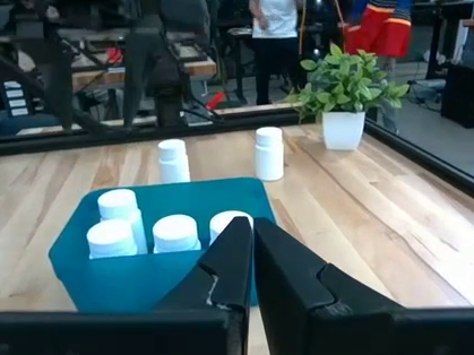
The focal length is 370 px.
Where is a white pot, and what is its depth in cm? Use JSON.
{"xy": [342, 123], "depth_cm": 59.7}
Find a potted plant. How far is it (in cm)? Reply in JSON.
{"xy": [350, 87], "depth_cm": 56.9}
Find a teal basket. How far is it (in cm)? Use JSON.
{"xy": [120, 284], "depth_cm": 28.7}
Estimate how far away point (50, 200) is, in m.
0.52
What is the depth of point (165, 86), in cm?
71.0
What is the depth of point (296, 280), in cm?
6.9
